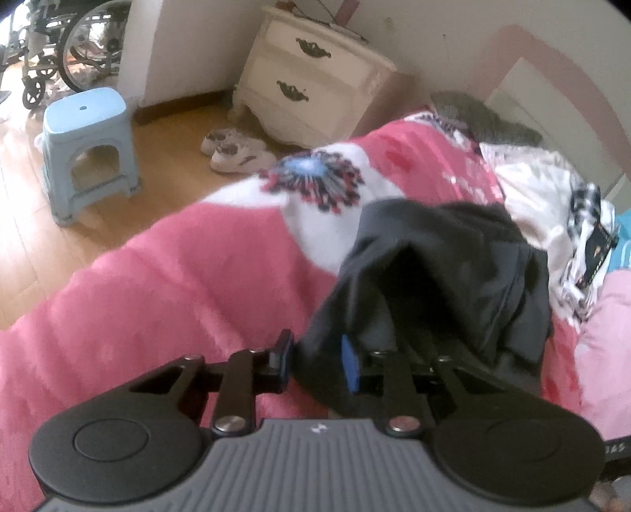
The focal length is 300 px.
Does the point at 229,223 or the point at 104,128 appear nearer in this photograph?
the point at 229,223

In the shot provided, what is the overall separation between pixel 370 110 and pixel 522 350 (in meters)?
0.892

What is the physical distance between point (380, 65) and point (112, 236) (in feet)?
3.056

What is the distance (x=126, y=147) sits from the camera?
634mm

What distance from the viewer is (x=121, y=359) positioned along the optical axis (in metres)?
0.121

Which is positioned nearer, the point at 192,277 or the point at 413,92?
the point at 192,277

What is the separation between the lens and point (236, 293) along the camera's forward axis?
0.171m

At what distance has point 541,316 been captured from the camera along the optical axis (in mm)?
297

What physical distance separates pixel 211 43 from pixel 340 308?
1270 millimetres

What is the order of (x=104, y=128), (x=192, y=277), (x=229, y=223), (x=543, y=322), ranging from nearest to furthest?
(x=192, y=277)
(x=229, y=223)
(x=543, y=322)
(x=104, y=128)

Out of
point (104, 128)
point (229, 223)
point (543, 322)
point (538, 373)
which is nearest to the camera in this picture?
point (229, 223)

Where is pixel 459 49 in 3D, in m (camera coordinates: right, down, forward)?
(0.570, -0.890, 0.830)

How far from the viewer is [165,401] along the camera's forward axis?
0.210 ft

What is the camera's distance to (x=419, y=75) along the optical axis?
3.196ft

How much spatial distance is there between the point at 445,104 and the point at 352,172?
0.707m

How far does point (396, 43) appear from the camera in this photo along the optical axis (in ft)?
3.123

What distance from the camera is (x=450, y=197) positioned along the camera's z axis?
1.344 ft

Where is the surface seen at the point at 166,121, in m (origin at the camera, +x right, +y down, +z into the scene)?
(-0.626, -0.622, 0.999)

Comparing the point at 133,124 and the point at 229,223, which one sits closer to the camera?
the point at 229,223

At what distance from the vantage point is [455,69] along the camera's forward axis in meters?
0.886

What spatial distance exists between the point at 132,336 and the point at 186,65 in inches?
48.31

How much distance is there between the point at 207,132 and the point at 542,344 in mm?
1240

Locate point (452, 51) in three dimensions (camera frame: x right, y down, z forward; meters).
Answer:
(0.546, -0.884, 0.853)
